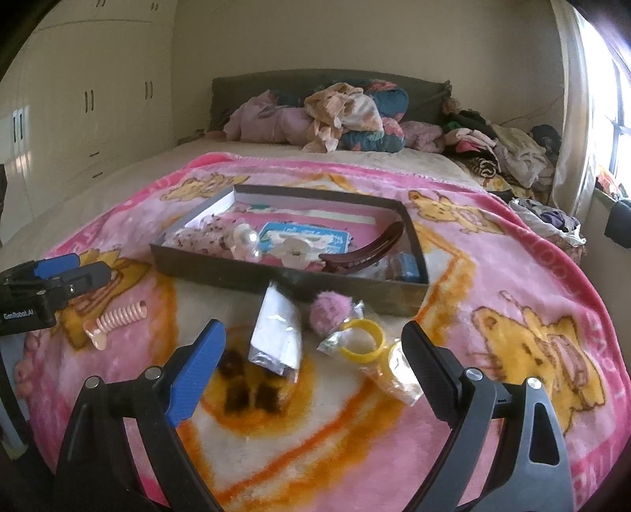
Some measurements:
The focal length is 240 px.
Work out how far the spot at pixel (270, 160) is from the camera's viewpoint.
73 centimeters
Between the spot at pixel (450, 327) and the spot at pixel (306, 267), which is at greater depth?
the spot at pixel (306, 267)
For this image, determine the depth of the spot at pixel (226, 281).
23 centimeters
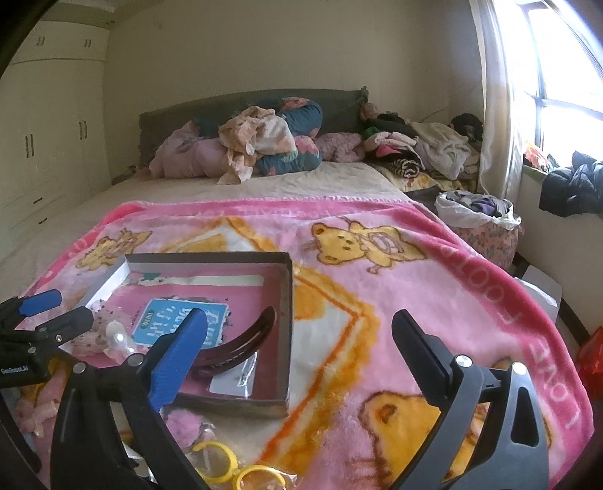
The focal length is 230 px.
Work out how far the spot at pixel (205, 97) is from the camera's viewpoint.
172 centimeters
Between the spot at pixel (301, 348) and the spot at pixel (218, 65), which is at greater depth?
the spot at pixel (218, 65)
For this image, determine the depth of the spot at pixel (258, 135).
101 centimeters
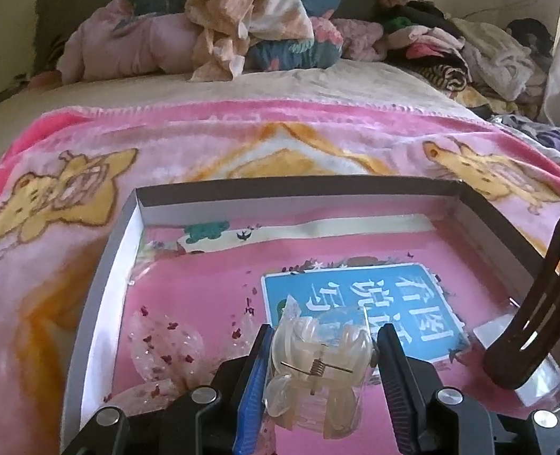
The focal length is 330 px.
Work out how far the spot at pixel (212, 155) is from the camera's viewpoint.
37 centimeters
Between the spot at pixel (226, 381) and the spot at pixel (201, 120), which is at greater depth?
the spot at pixel (201, 120)
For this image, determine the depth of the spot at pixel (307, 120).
49 centimeters
